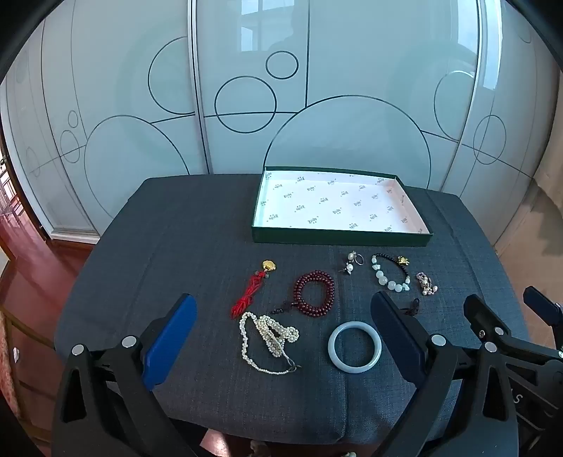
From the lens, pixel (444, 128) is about 41.5 cm away.
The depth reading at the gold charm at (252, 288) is 28.3 cm.
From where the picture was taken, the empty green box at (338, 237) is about 34.3 cm away.
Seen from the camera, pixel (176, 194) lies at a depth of 46.5 cm.
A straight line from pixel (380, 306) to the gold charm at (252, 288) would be 21.2 cm long.
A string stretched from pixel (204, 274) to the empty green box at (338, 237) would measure 22.0 cm.
